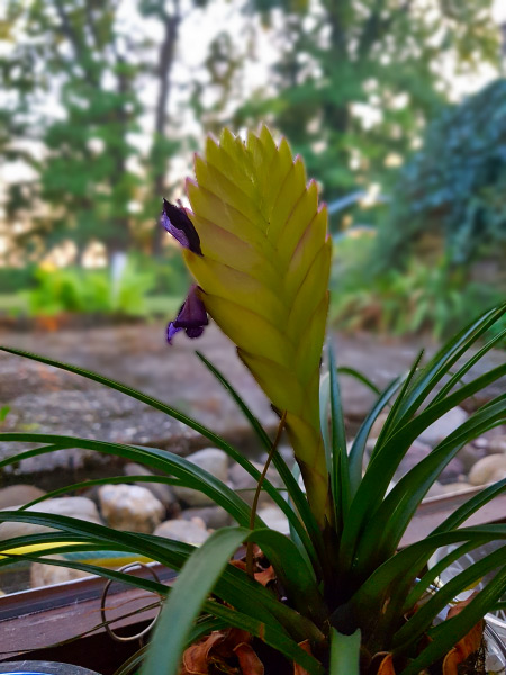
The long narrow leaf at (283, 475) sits 356 millimeters from the camera.
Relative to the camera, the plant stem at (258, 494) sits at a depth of 328 millimeters.
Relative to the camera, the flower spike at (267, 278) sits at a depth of 315 millimeters.
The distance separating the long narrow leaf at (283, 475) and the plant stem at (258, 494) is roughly 30 millimeters.
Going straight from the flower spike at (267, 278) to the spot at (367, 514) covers 103 millimeters.
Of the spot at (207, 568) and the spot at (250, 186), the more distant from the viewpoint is the spot at (250, 186).
